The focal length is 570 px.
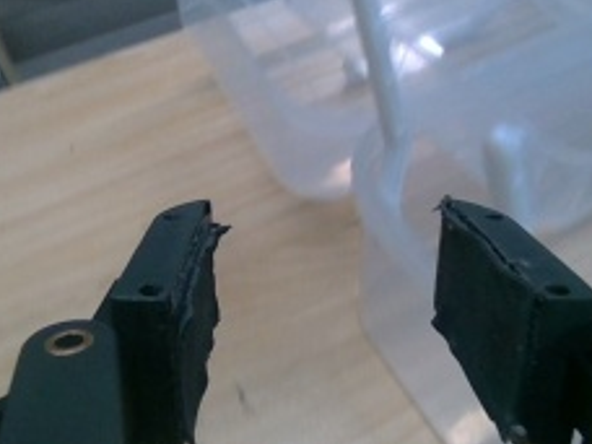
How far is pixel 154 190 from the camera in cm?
34.1

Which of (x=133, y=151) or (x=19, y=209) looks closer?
(x=19, y=209)

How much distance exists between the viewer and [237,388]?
0.261 meters

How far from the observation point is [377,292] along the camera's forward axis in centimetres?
28.7

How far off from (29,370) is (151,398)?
1.8 cm

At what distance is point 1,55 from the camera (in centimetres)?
130.5

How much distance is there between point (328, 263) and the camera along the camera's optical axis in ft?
0.993

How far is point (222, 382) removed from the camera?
0.862 feet

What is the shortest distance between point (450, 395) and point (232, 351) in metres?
0.102

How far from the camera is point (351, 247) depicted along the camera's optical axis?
309 millimetres

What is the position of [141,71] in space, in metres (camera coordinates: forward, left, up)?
(0.419, 0.118, 0.114)

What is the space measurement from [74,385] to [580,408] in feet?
0.208

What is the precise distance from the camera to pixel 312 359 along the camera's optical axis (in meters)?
0.269

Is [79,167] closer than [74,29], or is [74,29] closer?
[79,167]

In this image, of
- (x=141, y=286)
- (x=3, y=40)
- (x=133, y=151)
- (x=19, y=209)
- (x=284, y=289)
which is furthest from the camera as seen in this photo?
(x=3, y=40)

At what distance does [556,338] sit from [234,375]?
0.209 metres

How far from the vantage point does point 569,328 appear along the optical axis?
0.074 meters

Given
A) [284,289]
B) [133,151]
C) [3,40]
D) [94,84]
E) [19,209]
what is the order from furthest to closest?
1. [3,40]
2. [94,84]
3. [133,151]
4. [19,209]
5. [284,289]

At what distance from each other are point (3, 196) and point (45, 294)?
0.087m

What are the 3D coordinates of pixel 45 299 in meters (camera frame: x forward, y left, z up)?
(0.294, 0.134, -0.042)

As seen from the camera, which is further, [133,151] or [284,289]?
[133,151]

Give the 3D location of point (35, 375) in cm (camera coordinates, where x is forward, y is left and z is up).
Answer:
(6.1, 2.9, -1.7)

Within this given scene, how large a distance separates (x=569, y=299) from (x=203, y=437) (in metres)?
0.208
